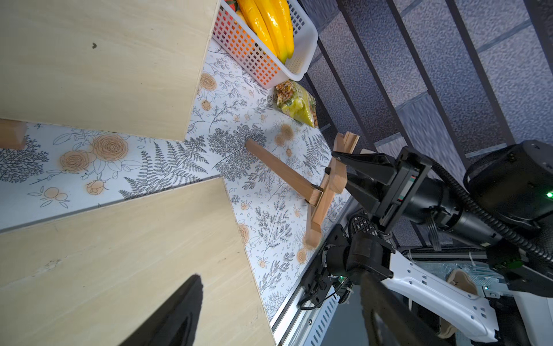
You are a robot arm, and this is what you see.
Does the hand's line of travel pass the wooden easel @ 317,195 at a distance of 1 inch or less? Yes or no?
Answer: No.
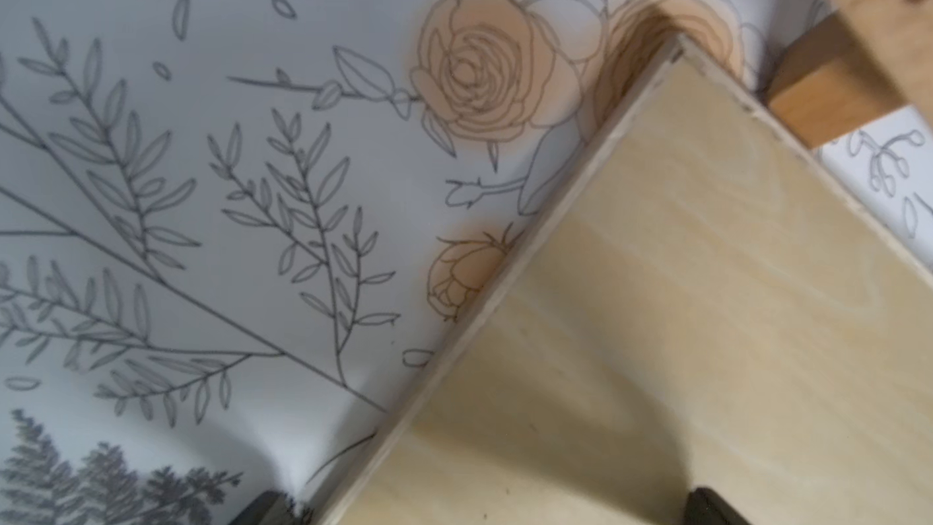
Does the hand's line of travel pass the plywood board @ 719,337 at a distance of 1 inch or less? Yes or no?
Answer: No.
